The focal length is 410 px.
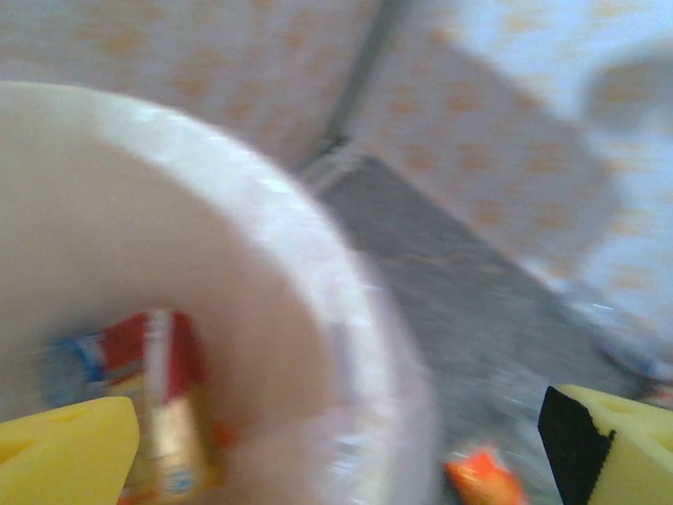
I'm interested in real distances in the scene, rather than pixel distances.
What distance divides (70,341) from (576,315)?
0.660m

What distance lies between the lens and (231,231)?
0.239m

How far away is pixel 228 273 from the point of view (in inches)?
10.38

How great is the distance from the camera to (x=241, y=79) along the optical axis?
405mm

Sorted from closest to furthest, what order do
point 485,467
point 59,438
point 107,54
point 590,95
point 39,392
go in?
point 59,438, point 107,54, point 39,392, point 485,467, point 590,95

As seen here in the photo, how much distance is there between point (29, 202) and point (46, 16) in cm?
9.8

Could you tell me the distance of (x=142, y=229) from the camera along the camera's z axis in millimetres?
261

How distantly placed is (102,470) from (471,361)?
1.752ft

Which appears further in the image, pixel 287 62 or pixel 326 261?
pixel 287 62

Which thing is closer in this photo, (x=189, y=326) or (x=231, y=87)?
(x=189, y=326)

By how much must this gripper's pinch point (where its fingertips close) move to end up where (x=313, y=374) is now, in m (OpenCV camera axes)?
(-0.010, 0.028, 0.120)

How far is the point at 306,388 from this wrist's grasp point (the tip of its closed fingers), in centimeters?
12.9

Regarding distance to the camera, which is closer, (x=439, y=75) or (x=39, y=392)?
(x=39, y=392)

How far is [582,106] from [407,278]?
0.308m

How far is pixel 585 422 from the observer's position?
3.01 inches

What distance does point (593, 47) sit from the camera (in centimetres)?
46.9

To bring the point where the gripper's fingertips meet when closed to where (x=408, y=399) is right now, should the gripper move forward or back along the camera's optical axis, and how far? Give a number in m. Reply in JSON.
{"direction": "forward", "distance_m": 0.074}

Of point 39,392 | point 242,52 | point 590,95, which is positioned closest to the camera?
point 39,392

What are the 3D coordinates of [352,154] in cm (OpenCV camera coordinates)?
(3.6, -16.7, 69.4)

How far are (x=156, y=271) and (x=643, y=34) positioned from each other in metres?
0.540

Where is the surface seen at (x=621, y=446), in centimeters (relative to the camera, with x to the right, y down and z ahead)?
(4.7, 3.2, 6.7)

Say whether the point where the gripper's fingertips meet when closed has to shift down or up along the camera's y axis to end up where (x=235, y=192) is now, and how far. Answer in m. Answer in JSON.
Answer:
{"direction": "up", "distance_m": 0.068}

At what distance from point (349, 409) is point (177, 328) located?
200 mm

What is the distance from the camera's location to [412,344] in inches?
21.10

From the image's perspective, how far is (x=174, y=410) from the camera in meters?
0.291

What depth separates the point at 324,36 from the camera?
1.593ft

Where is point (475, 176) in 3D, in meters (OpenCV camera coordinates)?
(0.226, -0.121, 0.644)
